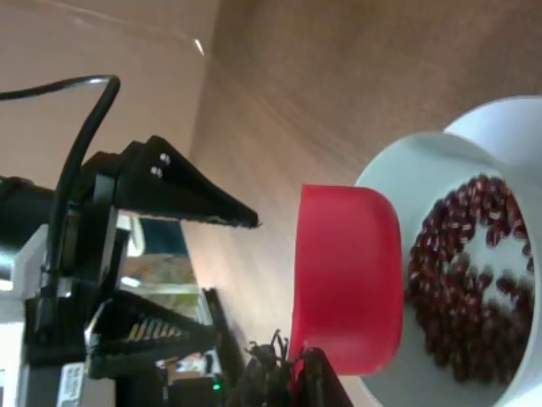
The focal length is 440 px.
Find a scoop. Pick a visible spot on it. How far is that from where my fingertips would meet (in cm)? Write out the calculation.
Where the fingertips would meet: at (296, 369), depth ≈ 9.5 cm
Scoop: at (344, 280), depth ≈ 11.4 cm
Forward = object depth - fingertip depth = 11.4 - 9.5 = 1.9 cm
Right of the fingertips ≈ 1.3 cm
Down from the fingertips ≈ -1.6 cm
Distance = √(forward² + right² + down²) = √(1.9² + 1.3² + (-1.6)²) = 2.8 cm
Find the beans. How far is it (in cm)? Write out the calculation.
Position in the image: (472, 284)
Edge pixels: (463, 383), (479, 175)
Size in the image = √((479 - 463)² + (383 - 175)²) = 209 px
Actual size ≈ 9.5 cm
Depth = focal length × actual size / size in the image = 440 × 9.5 / 209 = 20.0 cm
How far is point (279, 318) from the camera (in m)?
0.496
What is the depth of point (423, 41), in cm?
31.7
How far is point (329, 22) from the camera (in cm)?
44.9
